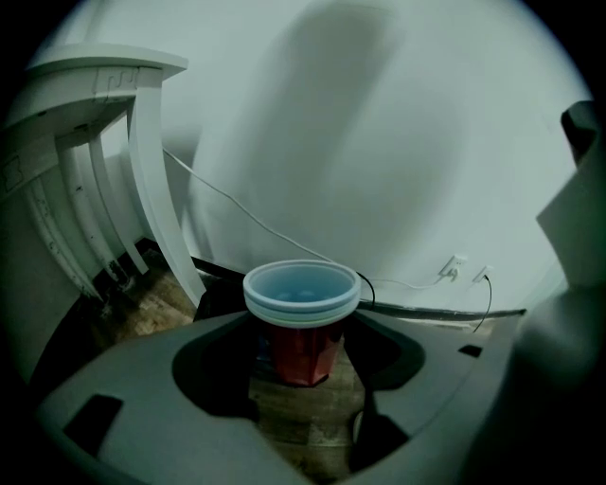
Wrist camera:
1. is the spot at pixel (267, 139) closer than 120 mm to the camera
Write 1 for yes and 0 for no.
0
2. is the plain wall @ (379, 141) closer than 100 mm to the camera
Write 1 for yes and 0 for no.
0
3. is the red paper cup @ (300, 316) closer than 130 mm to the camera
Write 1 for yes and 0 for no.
1
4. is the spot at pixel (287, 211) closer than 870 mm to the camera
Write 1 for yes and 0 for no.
1
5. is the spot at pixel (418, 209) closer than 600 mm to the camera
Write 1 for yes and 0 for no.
1
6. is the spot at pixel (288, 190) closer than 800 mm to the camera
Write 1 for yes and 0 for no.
1
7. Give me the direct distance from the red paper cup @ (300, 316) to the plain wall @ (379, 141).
352 mm.
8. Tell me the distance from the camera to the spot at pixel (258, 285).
89 mm.
